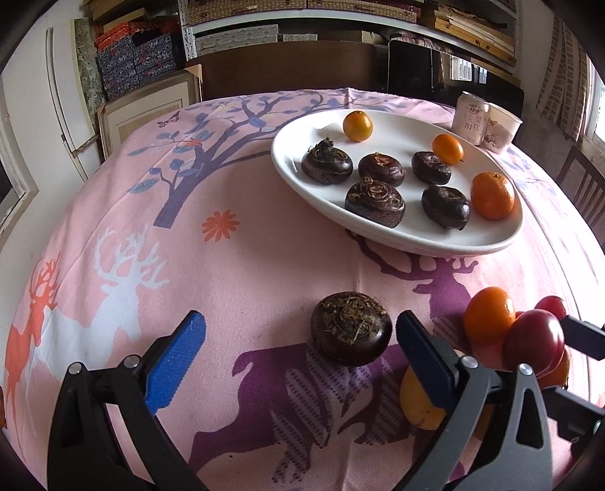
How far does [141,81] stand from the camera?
783mm

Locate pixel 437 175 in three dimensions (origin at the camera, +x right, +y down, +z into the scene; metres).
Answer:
(0.127, -0.068, 0.180)

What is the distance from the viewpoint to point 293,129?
0.738 feet

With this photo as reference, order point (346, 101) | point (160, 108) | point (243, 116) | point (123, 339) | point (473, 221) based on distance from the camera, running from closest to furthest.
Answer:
point (123, 339)
point (473, 221)
point (243, 116)
point (346, 101)
point (160, 108)

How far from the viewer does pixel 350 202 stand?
0.151m

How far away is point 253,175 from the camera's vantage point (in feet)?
0.715

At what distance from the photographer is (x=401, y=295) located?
13.5 centimetres

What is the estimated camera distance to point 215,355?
114 mm

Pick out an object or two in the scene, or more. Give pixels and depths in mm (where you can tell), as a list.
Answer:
- pink tablecloth [234,271]: 149 mm
- wooden chair [584,189]
- water chestnut [350,327]

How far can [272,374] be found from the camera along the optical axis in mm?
108

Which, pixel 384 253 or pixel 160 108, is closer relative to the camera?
pixel 384 253

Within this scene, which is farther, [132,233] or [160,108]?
[160,108]

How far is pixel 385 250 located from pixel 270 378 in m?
0.111

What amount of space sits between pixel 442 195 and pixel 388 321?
0.362 feet

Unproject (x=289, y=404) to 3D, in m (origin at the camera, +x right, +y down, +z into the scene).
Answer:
(-0.005, 0.078, 0.097)

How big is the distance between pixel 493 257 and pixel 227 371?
217 millimetres

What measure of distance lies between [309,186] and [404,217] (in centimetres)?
8.0

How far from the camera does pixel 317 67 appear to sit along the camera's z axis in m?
0.814
